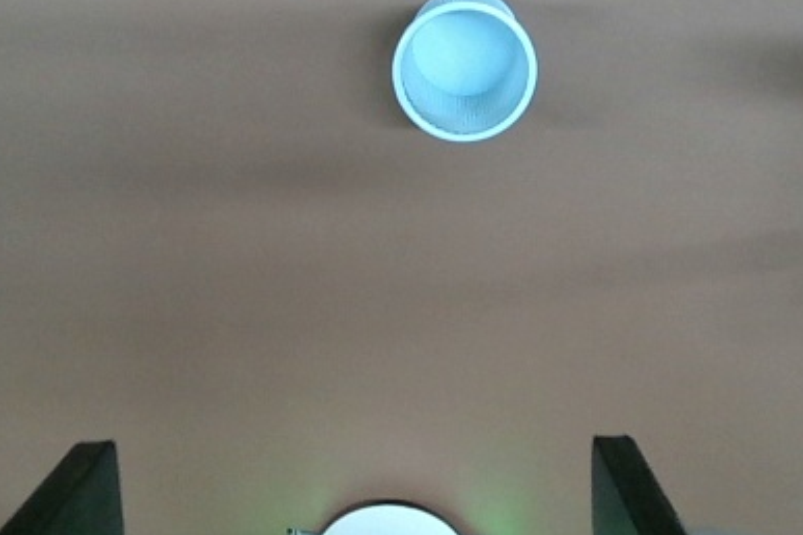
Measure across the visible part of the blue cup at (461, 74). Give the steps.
Real size ~ 9.3 cm
Edges: (422, 127), (510, 9)
Size in pixels = sqrt((510 - 422)**2 + (127 - 9)**2) = 147 px
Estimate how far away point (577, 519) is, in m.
0.728
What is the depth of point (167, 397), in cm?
70.4
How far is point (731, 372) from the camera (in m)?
0.674
